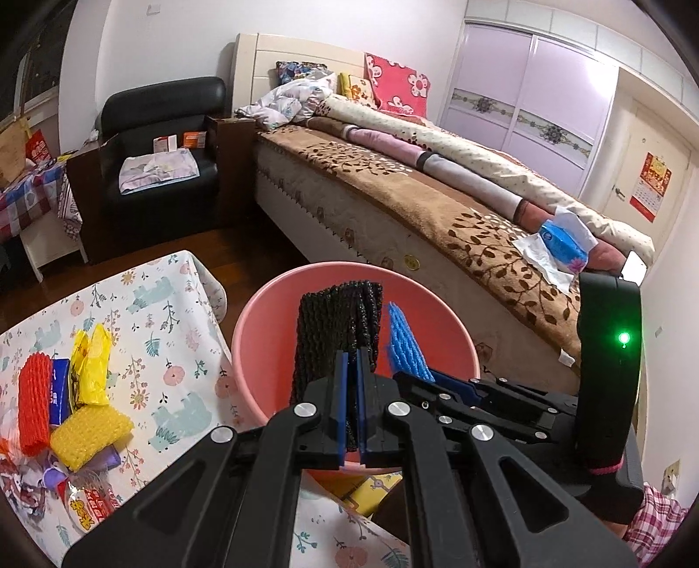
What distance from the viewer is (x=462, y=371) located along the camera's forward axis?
0.773ft

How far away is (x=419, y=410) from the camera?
77 mm

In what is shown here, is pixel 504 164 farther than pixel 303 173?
No

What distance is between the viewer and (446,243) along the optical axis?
0.499m

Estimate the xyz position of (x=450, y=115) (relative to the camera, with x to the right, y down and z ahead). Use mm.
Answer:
(1125, -1953, 2426)

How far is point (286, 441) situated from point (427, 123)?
227.6 cm

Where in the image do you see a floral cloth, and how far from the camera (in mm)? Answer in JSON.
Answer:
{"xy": [166, 306], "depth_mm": 247}

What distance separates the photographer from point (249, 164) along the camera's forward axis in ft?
3.577

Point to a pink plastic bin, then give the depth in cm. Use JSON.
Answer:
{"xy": [284, 314], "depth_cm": 27.6}

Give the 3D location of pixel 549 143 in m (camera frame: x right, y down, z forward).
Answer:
(1.851, -1.351, 1.711)

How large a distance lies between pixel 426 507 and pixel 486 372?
1.813 ft

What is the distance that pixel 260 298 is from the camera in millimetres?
238

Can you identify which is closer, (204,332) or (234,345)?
(234,345)

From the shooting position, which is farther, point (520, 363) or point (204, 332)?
point (520, 363)

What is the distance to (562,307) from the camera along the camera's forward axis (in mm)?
369

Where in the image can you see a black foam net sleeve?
[337, 332]

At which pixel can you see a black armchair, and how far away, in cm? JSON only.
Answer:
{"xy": [162, 144], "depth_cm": 97.8}

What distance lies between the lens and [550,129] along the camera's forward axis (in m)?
1.641

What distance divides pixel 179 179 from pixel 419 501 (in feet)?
3.996

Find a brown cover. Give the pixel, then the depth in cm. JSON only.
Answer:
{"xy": [393, 192], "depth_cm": 60.6}

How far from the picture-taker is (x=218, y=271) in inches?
38.96

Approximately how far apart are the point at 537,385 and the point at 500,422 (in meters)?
0.424

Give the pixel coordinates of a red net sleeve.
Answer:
(35, 397)
